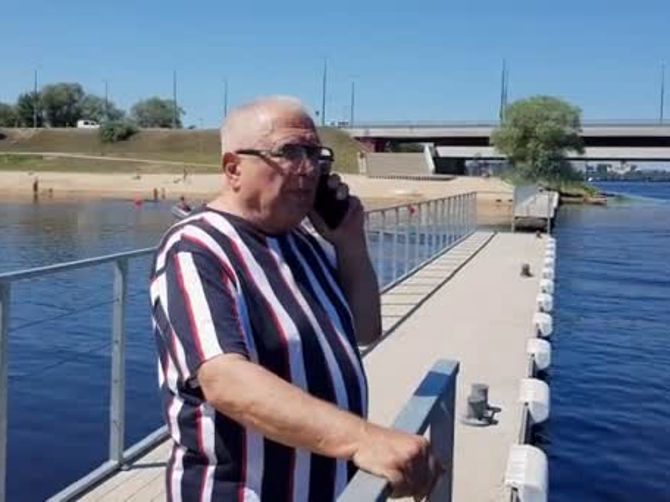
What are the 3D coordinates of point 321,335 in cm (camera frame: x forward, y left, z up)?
(194, 3, -17)

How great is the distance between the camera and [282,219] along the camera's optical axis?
204 centimetres

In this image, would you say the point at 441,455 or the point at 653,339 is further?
the point at 653,339

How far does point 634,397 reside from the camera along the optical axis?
952cm

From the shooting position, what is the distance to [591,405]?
9.05 m

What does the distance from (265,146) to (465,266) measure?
13.6m

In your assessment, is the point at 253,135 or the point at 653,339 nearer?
the point at 253,135

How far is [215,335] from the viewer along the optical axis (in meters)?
1.79

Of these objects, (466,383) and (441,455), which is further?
(466,383)

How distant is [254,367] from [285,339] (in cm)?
14

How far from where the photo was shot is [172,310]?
1.85 meters

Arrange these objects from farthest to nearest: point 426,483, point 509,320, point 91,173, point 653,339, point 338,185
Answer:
1. point 91,173
2. point 653,339
3. point 509,320
4. point 338,185
5. point 426,483

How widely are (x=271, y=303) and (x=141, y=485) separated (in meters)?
2.90

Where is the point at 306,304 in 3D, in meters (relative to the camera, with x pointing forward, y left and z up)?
(1.97, 0.06, -0.11)

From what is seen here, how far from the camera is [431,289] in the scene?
12146 mm

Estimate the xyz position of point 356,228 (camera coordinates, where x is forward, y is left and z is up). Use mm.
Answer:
(2437, -55, 59)

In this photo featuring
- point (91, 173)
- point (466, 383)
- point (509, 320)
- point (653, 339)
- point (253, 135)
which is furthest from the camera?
point (91, 173)

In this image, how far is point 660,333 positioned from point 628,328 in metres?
0.52

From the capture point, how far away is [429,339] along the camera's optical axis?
866 cm

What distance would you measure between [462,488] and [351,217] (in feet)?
9.14

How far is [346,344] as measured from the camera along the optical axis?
2018 mm

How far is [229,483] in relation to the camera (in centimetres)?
190

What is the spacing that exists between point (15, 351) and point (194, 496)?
8263 millimetres
